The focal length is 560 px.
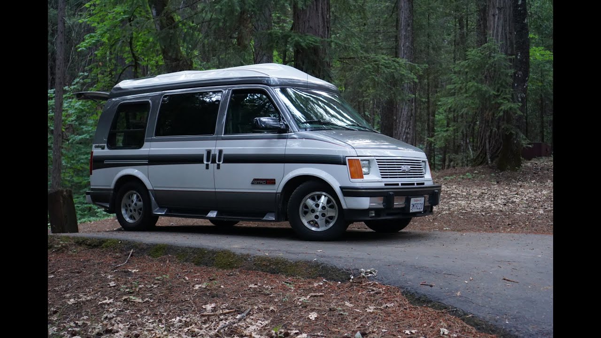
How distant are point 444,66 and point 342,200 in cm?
2249

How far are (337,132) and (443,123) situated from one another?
3071 centimetres

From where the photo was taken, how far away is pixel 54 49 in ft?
86.8

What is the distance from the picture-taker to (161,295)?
18.1ft

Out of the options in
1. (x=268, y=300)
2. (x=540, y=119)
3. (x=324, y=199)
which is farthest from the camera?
(x=540, y=119)

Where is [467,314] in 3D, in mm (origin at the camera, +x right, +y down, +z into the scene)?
(1385, 1203, 4609)

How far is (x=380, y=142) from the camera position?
7.98 m

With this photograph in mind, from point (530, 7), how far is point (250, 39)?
17853 millimetres

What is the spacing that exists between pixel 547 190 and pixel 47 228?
1334 cm

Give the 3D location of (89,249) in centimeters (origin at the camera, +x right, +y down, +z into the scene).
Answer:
(-288, 111, 762)

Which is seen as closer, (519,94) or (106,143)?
(106,143)

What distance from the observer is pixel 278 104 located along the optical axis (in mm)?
8328

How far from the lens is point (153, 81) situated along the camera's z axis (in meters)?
9.91

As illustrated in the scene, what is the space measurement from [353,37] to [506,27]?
4.51 metres

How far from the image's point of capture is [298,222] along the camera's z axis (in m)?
7.89

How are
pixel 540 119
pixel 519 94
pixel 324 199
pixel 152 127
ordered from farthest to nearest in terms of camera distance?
pixel 540 119 → pixel 519 94 → pixel 152 127 → pixel 324 199

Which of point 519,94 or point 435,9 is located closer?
point 519,94

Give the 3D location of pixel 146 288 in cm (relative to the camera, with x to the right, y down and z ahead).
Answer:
(-159, 123, 576)

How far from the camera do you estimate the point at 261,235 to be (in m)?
8.98

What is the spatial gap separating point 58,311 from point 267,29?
8.17m

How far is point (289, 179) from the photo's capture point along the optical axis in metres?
8.02

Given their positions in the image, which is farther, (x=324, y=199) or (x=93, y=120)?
(x=93, y=120)

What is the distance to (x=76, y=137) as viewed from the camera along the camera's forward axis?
23.6 metres
